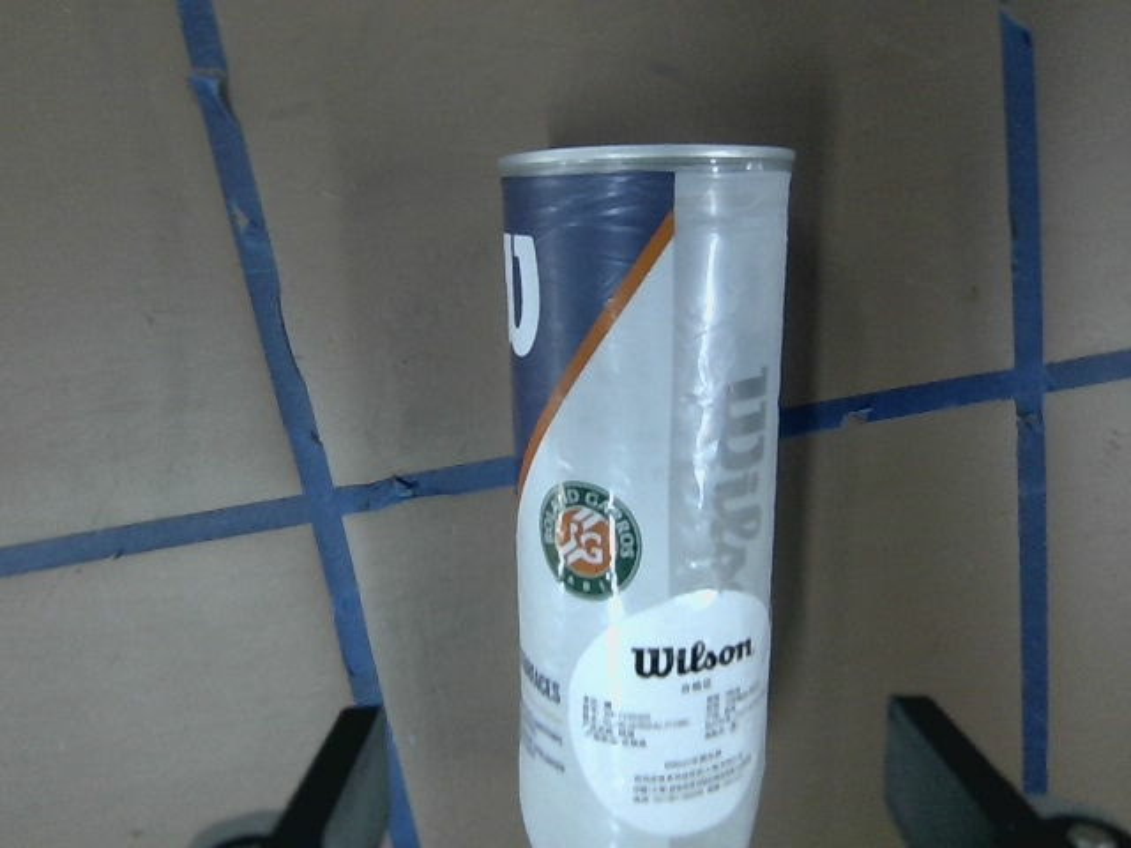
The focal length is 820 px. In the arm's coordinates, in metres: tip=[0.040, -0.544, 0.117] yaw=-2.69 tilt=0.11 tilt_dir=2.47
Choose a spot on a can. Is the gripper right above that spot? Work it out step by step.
Can: pixel (645, 251)
Spot straight below the gripper: (609, 624)
Gap right in the picture: about 0.009 m
Gap up in the picture: about 0.092 m
Picture right, in the arm's axes = (cos(yaw), sin(yaw)) = (cos(-2.69), sin(-2.69)) = (-0.900, -0.436)
Picture up, in the arm's axes = (-sin(yaw), cos(yaw)) = (0.436, -0.900)
Move = gap right * picture right + gap up * picture up = 0.009 * (-0.900, -0.436) + 0.092 * (0.436, -0.900) = (0.032, -0.087) m
Goal = tip + move = (0.040, -0.544) + (0.032, -0.087) = (0.072, -0.631) m
Length of the move = sqrt(0.032^2 + (-0.087)^2) = 0.093 m
Lined up (within 0.02 m)? 0.093 >= 0.02, so no
